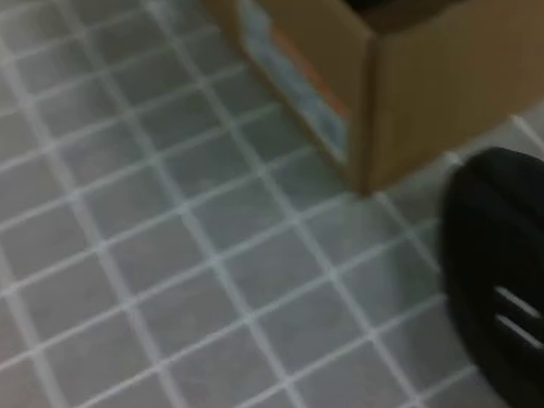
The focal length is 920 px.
Prompt: Estimate how far pixel 70,81 lies from pixel 144,396 in the physical scene. I need it in cm.
Response: Straight-line distance, pixel 144,396 to pixel 70,81: 20.2 cm.

Prompt: what depth is pixel 325,58 at
I need it in cm.
Response: The camera is separated from pixel 325,58 by 42.7 cm.

Prompt: what depth is the box at pixel 425,67 at
I need it in cm. (Use 'n/a' if it's out of view.)
Response: The depth of the box at pixel 425,67 is 40.9 cm.

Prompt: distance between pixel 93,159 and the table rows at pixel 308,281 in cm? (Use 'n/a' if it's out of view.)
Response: n/a

